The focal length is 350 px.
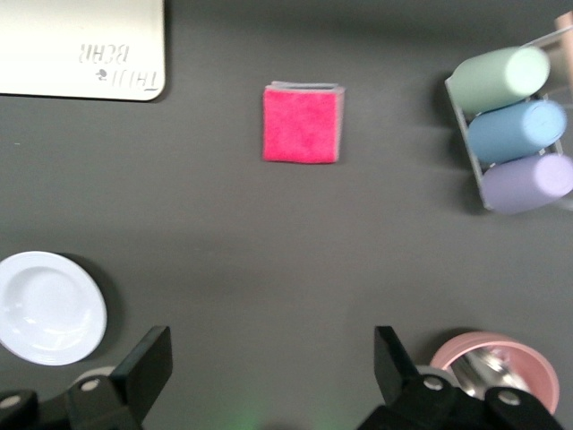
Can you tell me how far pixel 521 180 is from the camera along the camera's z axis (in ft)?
1.441

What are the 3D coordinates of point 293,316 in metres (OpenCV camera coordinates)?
(0.007, 0.182, 0.630)

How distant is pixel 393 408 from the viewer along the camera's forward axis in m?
0.093

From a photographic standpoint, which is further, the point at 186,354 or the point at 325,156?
the point at 186,354

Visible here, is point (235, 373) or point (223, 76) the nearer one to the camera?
point (223, 76)

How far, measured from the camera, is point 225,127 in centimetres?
56.9

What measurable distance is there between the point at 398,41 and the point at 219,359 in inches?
24.83

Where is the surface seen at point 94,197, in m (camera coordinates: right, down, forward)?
(-0.343, -0.033, 0.605)

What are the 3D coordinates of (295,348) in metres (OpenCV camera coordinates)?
(0.011, 0.246, 0.641)

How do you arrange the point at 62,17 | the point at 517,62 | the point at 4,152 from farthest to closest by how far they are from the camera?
the point at 4,152, the point at 62,17, the point at 517,62

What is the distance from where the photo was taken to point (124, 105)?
22.47 inches

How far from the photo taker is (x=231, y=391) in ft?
2.182

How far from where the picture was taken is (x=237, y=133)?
0.570 m

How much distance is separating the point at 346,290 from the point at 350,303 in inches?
0.98

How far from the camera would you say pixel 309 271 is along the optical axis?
2.006ft

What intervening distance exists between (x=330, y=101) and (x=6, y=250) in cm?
64.3

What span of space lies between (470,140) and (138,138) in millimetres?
523

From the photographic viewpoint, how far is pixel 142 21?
0.542 m

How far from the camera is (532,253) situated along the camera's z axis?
585 mm

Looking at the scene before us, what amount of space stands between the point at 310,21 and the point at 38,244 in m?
0.613

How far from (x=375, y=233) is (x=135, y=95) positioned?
46.0 cm

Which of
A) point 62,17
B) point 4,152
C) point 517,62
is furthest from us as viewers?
point 4,152

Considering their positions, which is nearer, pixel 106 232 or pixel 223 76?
pixel 223 76
